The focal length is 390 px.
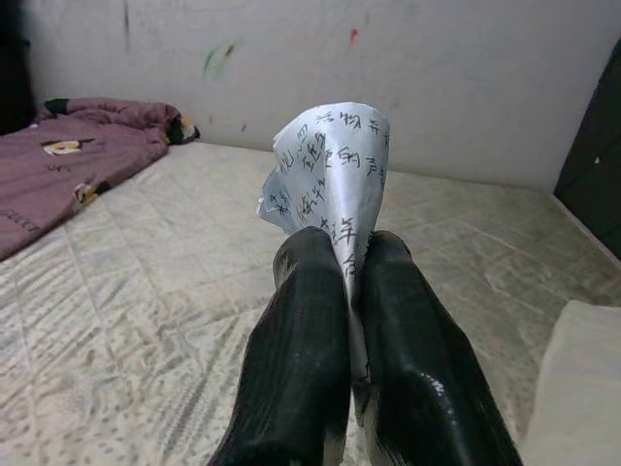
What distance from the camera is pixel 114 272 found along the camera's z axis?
67.8 centimetres

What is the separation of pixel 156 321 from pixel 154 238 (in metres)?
0.245

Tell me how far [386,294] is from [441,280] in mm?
721

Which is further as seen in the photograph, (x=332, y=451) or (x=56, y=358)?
(x=56, y=358)

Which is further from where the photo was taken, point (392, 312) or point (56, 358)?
point (56, 358)

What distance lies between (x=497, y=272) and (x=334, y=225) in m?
0.798

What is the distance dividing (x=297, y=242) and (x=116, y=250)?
0.739 metres

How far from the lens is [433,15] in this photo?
3.378 feet

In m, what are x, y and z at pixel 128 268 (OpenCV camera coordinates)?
(-0.318, 0.065, 0.689)

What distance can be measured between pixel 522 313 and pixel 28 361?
2.466 ft

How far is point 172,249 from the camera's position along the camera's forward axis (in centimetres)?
75.1

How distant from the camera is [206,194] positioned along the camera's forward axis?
0.964m

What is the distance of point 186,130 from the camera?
126.8 centimetres

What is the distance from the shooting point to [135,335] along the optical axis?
1.828 feet

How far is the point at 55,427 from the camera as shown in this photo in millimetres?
434

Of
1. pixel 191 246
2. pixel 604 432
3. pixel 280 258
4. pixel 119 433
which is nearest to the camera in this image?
pixel 280 258

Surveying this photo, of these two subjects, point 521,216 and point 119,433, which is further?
point 521,216

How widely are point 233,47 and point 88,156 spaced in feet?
1.707

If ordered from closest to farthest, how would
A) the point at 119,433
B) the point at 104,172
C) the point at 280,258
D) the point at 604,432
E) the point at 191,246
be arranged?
the point at 280,258, the point at 604,432, the point at 119,433, the point at 191,246, the point at 104,172

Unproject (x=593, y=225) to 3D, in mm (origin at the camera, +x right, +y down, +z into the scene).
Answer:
(690, -15, 955)

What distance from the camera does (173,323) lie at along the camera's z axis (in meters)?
0.584

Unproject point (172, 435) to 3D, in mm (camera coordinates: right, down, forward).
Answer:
(-153, 226, 437)

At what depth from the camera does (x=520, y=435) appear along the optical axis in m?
0.479
